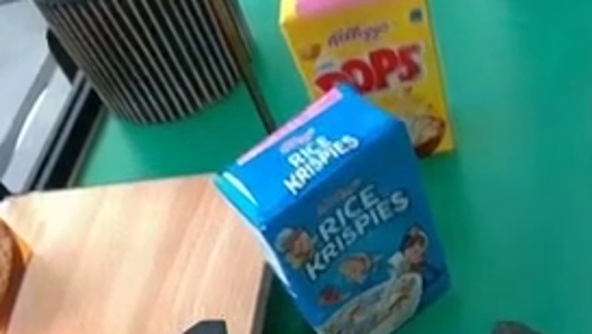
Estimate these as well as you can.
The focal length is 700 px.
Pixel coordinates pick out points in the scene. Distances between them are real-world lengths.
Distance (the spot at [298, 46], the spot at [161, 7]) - 14.1 centimeters.
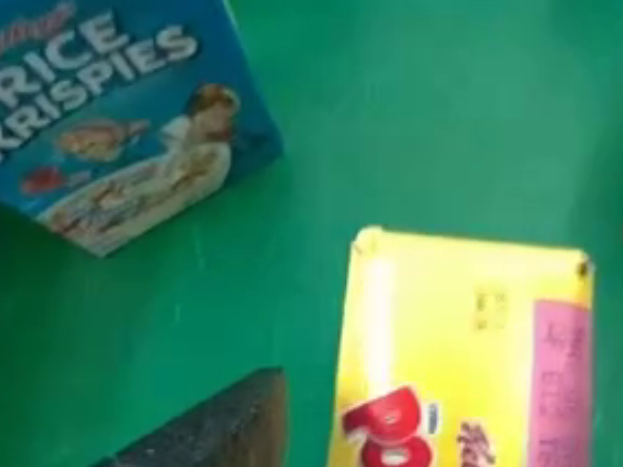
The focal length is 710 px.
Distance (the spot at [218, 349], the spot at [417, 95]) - 11.1 centimeters.
